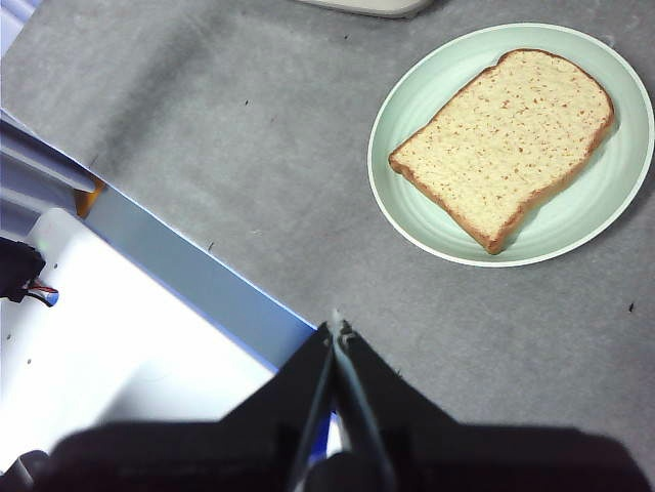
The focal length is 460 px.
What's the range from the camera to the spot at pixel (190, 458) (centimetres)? Around 5.3 centimetres
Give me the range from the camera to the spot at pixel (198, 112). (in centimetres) Around 50.5 centimetres
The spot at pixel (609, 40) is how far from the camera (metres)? Around 0.359 metres
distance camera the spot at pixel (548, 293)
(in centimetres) Around 32.1 centimetres
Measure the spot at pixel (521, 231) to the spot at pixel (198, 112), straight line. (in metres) Around 0.358 metres
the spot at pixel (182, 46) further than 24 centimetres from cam Yep
